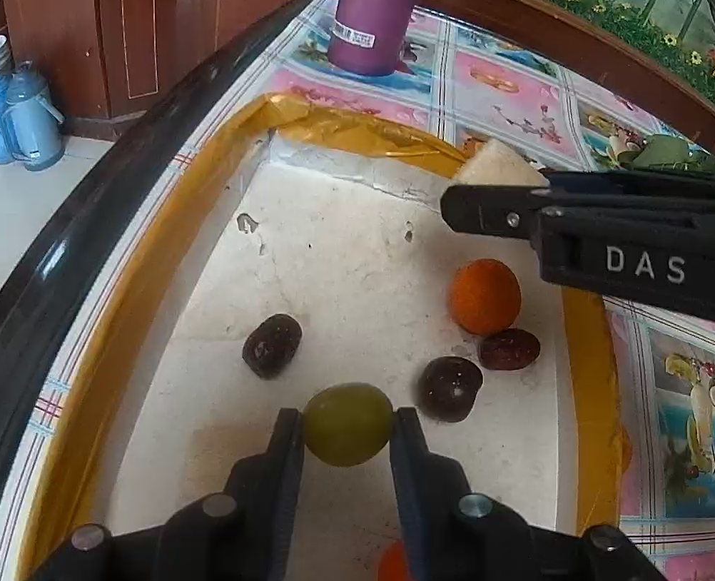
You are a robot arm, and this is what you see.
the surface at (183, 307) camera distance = 17.7 cm
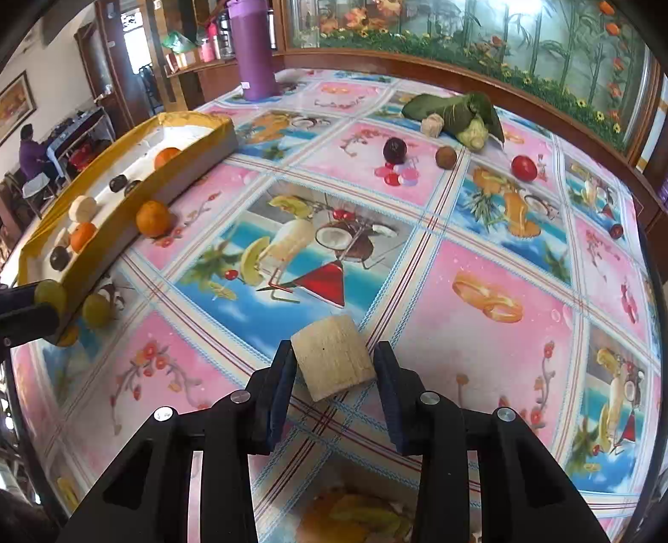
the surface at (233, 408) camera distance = 6.9 cm
